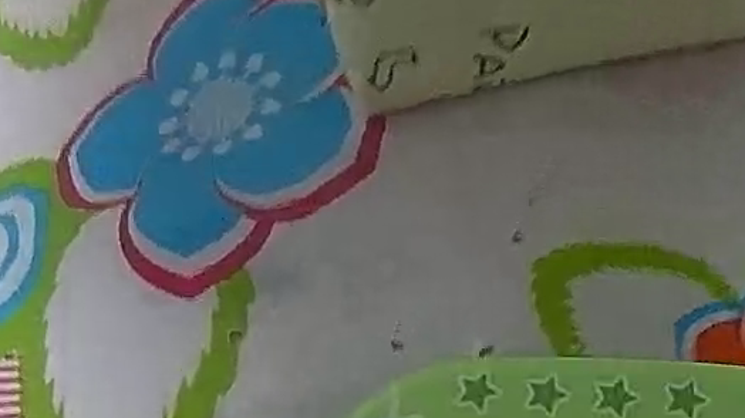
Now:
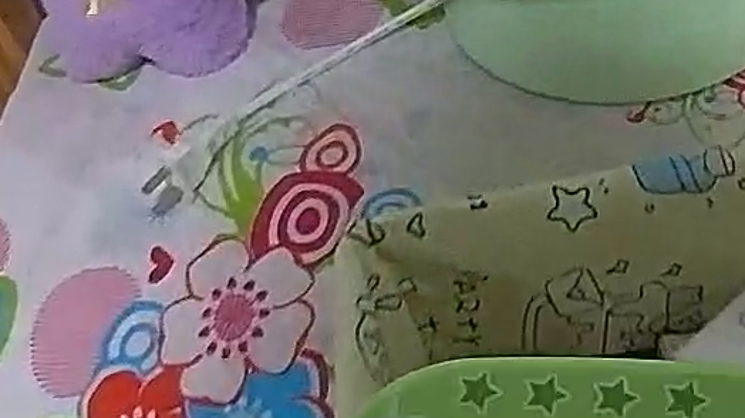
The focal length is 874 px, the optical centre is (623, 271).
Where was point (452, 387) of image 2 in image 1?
moved
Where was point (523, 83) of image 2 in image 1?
out of view
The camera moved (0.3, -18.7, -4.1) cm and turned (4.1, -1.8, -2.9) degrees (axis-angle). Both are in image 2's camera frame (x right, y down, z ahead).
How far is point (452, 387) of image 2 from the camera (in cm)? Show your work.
In image 1: it moved, so can't triangulate
Estimated depth ≈ 11.9 cm
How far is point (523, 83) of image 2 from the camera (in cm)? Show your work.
In image 1: out of view, so can't triangulate
Estimated depth ≈ 39.3 cm
